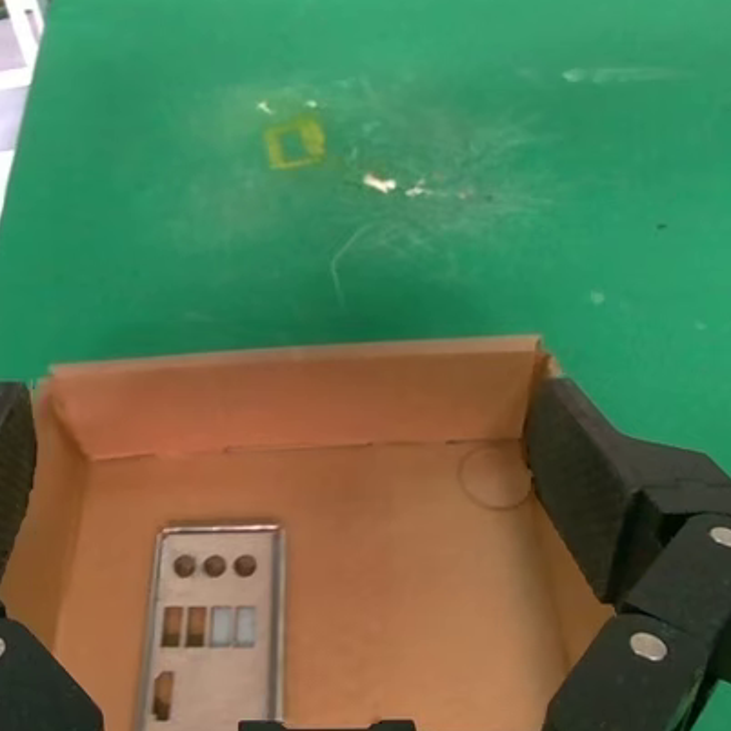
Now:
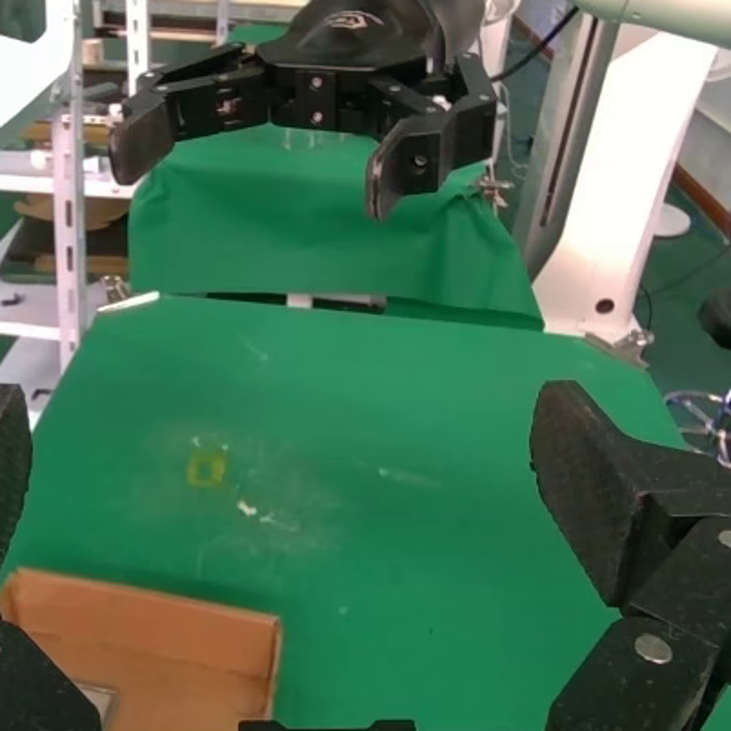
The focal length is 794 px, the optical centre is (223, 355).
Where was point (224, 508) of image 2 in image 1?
[344, 190]
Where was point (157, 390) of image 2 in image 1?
[180, 51]
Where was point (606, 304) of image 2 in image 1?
out of view
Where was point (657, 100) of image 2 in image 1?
out of view
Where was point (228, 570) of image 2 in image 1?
[386, 282]
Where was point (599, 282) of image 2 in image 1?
out of view
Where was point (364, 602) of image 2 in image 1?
[626, 277]
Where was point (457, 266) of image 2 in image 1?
out of view
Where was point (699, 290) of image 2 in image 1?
out of view
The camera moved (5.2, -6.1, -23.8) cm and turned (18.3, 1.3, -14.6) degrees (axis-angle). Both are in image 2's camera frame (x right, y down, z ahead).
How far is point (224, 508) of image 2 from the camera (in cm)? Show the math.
In image 1: (344, 190)
Lens distortion: small
Without the rotation = (344, 190) rotated by (-18.3, -1.3, 14.6) degrees = (330, 477)
Shift in x = 330 - 224 = 106 px
Pixels from centre = 330 - 223 = 107 px
Depth = (focal length * move right - pixels from centre * move ahead) / shift = (794 * 5.2 - 107 * (-23.8)) / 106 = (4128.8 - (-2546.6)) / 106 = 6675.4 / 106 = 63.0 cm
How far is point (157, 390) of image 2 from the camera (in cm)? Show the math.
In image 1: (180, 51)
Lens distortion: small
Without the rotation = (180, 51) rotated by (-18.3, -1.3, 14.6) degrees = (207, 313)
Shift in y = 313 - 390 = -77 px
Pixels from centre = 313 - 355 = -42 px
Depth = (focal length * move down - pixels from centre * move ahead) / shift = (794 * (-6.1) - (-42) * (-23.8)) / (-77) = (-4843.4 - 999.6) / (-77) = -5843 / (-77) = 75.9 cm
